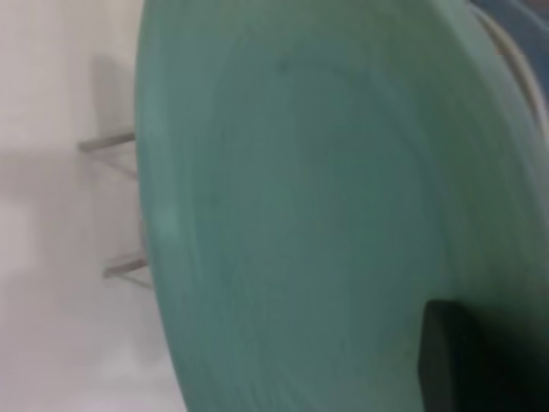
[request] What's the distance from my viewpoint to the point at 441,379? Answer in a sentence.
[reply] The point at 441,379 sits about 4.0 inches away.
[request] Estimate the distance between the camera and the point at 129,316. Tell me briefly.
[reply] Roughly 14.4 inches from the viewpoint.
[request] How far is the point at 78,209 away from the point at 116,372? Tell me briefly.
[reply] Somewhere around 4.6 inches.
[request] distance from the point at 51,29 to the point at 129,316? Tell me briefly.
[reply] 7.6 inches
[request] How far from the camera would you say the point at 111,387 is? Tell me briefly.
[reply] 14.3 inches from the camera.
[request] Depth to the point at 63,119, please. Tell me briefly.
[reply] 13.1 inches or so.
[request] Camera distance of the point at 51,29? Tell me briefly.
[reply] About 12.8 inches.
